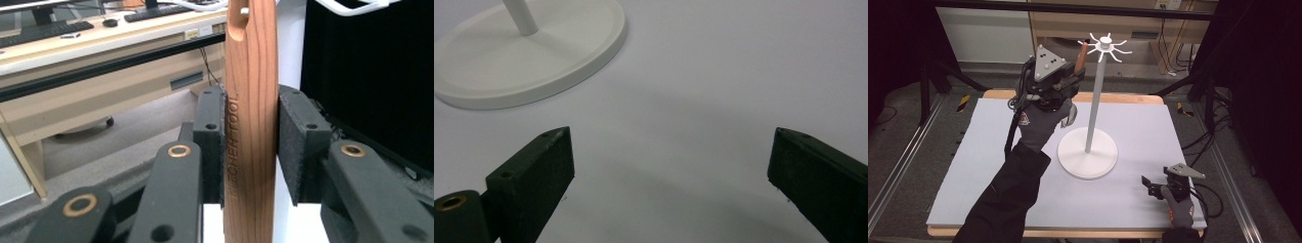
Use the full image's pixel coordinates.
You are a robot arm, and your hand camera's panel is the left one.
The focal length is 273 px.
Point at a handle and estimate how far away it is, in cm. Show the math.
Position in the image: (252, 98)
Endpoints: (225, 94), (277, 94)
Size in pixels = 277 - 225 = 52 px
Physical size ≈ 1.7 cm
Depth = focal length * physical size / size in pixels = 273 * 1.7 / 52 = 8.9 cm
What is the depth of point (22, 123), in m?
1.21
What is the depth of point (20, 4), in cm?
133.1
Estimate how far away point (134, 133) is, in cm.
177.9
